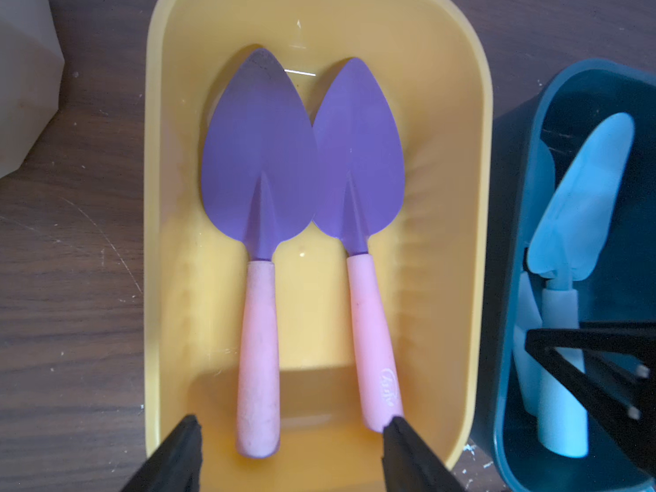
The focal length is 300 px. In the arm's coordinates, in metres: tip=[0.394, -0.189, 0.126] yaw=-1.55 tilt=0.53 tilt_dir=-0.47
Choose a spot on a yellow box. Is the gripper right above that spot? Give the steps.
Yellow box: at (155, 195)
Going straight down, the gripper lands at: (252, 335)
Gap right in the image: about -0.045 m
Gap up in the image: about 0.068 m
Image right, in the arm's axes = (cos(yaw), sin(yaw)) = (cos(-1.55), sin(-1.55)) = (0.021, -1.000)
Image up, in the arm's axes = (-sin(yaw), cos(yaw)) = (1.000, 0.021)
Move = gap right * image right + gap up * image up = -0.045 * (0.021, -1.000) + 0.068 * (1.000, 0.021) = (0.067, 0.046) m
Goal = tip + move = (0.394, -0.189) + (0.067, 0.046) = (0.461, -0.143) m
Length of the move = sqrt(0.067^2 + 0.046^2) = 0.081 m
Lined up (within 0.02 m)? 0.081 >= 0.02, so no
